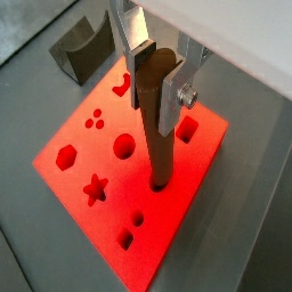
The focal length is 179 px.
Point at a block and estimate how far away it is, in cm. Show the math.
Position in the image: (67, 182)
Opposite edges: (57, 132), (186, 210)
Span in the image = sqrt((186 - 57)^2 + (210 - 132)^2) = 151 px
Real span ≈ 23.0 cm
Depth = focal length * real span / span in the image = 179 * 23.0 / 151 = 27.3 cm
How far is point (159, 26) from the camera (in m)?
0.467
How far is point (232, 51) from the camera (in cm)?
6.4
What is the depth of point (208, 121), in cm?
28.4
